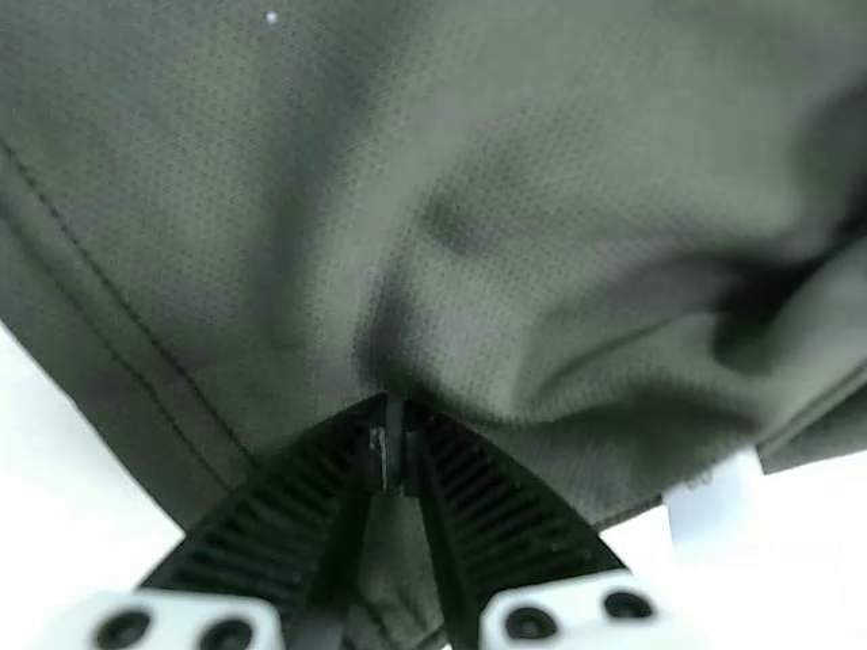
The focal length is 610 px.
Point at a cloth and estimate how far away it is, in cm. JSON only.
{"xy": [561, 222], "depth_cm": 11.0}
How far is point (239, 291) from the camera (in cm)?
11.3
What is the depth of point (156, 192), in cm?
10.3
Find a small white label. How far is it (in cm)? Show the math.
Location: (711, 508)
Edges: (673, 537), (757, 490)
Span in pixels = √((757 − 673)² + (537 − 490)²) = 96 px
True span ≈ 2.0 cm
Distance from the camera = focal length × true span ÷ span in pixels = 610 × 2.0 ÷ 96 = 12.7 cm
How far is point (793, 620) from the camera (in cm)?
15.3
